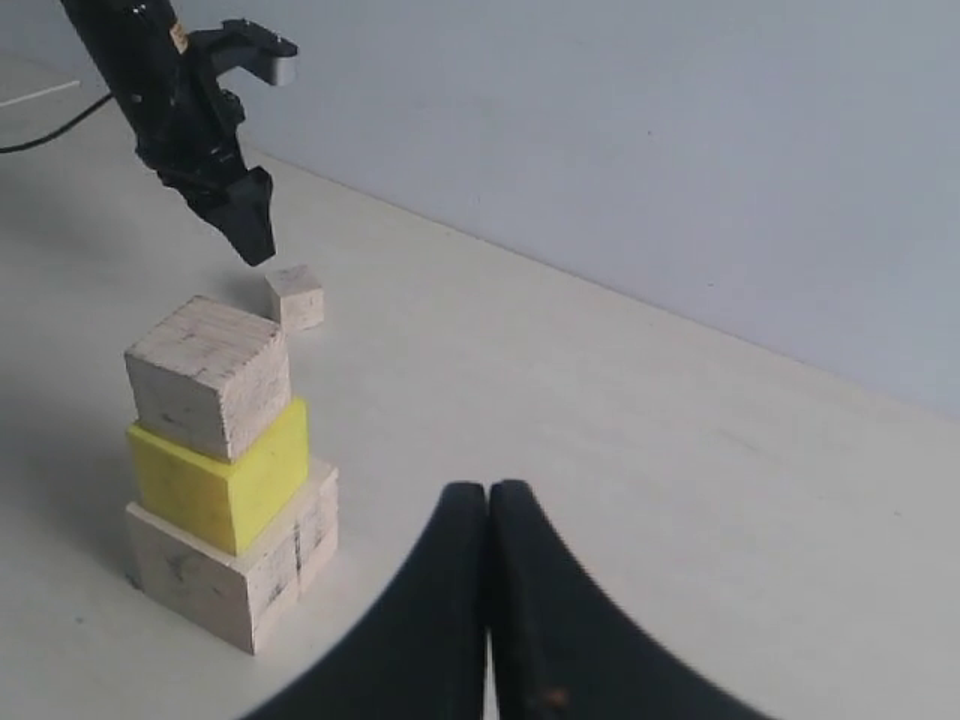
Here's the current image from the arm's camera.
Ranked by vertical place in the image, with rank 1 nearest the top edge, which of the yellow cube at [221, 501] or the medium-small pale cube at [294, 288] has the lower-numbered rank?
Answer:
the medium-small pale cube
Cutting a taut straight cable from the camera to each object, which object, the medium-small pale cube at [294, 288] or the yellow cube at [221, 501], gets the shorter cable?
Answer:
the yellow cube
